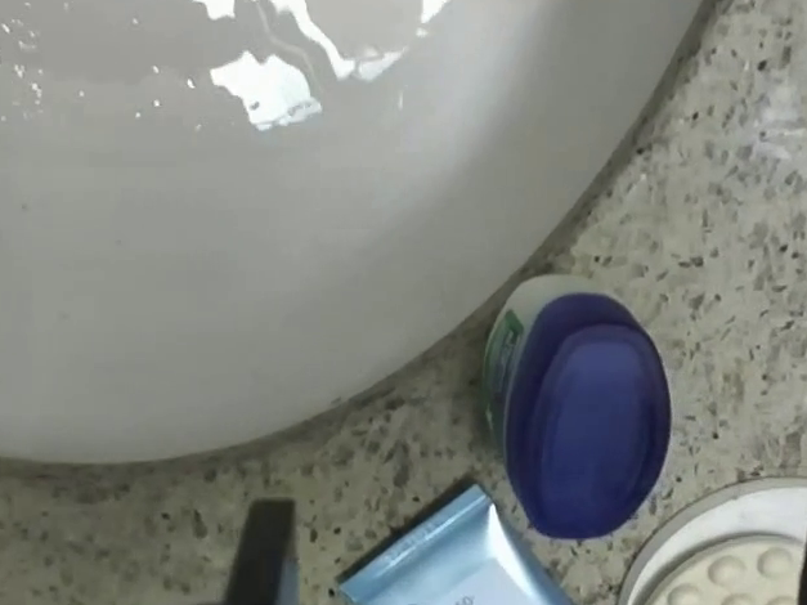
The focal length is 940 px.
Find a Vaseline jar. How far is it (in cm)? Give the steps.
Position in the image: (587, 413)
Opposite edges: (537, 279), (620, 527)
Span in pixels = √((620 − 537)² + (527 − 279)²) = 262 px
True span ≈ 6.2 cm
Distance = focal length × true span / span in pixels = 940 × 6.2 / 262 = 22.2 cm
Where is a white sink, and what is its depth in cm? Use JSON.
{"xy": [53, 285], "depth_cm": 24.8}
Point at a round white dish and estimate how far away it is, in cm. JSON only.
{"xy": [735, 516], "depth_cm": 26.9}
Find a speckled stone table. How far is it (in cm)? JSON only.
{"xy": [53, 567], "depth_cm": 27.6}
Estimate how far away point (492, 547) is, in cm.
26.5
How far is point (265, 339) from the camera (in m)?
0.26
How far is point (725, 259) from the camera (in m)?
0.24
